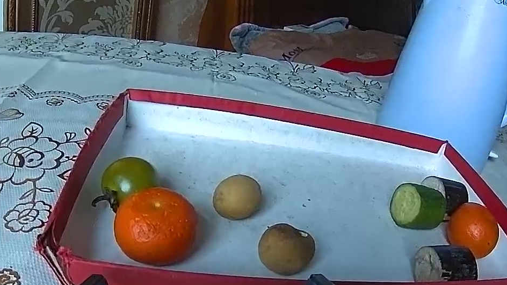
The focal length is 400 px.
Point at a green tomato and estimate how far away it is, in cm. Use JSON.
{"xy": [129, 175], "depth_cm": 22.8}
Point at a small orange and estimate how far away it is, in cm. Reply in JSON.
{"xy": [472, 228], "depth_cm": 23.8}
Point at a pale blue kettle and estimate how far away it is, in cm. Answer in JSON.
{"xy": [451, 83], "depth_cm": 35.0}
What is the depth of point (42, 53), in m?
0.495
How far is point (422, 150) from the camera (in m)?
0.351
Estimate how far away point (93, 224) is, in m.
0.224
